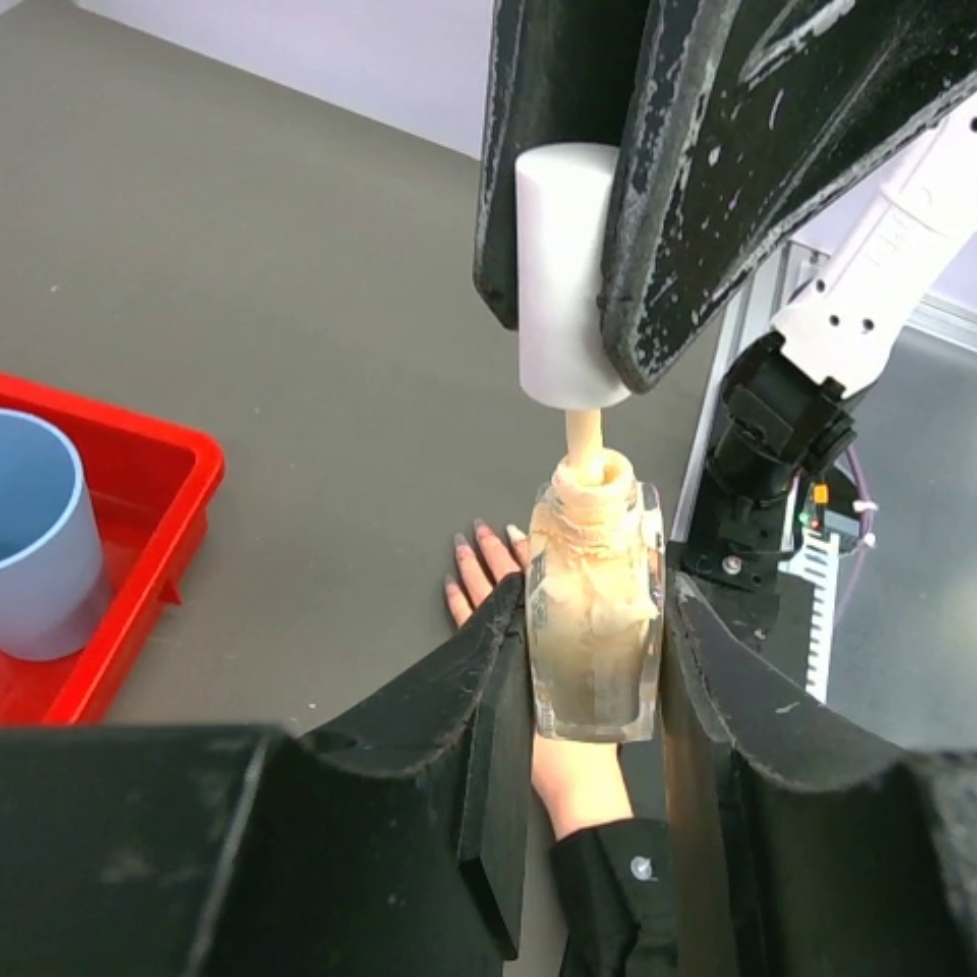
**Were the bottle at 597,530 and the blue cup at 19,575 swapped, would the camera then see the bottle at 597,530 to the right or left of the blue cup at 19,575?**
left

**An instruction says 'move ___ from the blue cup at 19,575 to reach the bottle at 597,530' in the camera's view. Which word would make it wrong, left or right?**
left

